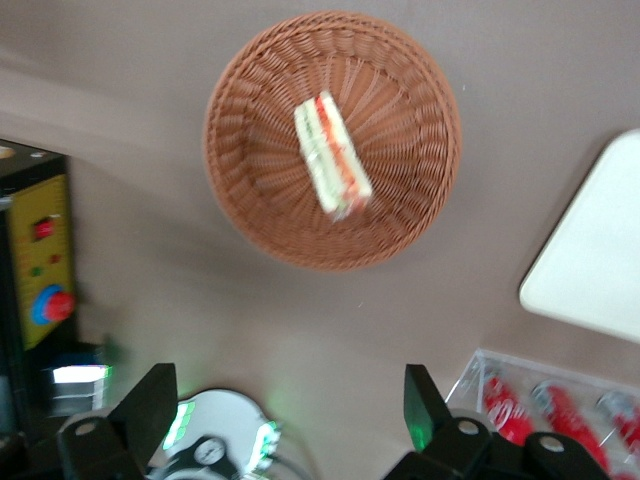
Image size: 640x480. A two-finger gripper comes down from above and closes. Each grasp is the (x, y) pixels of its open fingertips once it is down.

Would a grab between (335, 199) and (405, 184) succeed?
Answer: No

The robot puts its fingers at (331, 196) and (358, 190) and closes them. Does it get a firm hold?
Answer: No

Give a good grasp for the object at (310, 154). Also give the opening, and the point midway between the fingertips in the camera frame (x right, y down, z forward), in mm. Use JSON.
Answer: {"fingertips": [[305, 195], [378, 164]], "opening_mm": 83, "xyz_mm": [19, -68, 404]}

